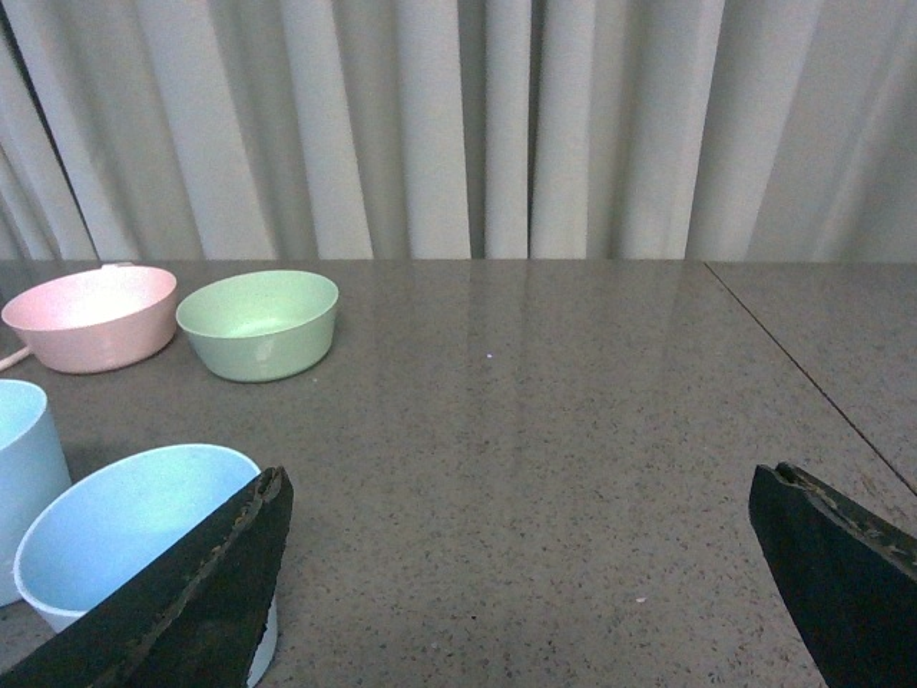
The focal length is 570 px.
(1) Relative to the gripper, how far over to the left or right is the green bowl at (288,330) in centimetres?
Solution: Left 12.8 cm
(2) I need the approach-axis distance from the fingertips to the green bowl at (288,330). Report lengths in centimetres.
Solution: 27.5 cm
(3) How far do I shift left or right to line up with the blue cup at (33,466) in centimetres?
Solution: Left 19.3 cm
(4) How far does the TCP still need to travel forward to reach the level of the blue cup at (33,466) in centimetres?
Solution: 11.1 cm
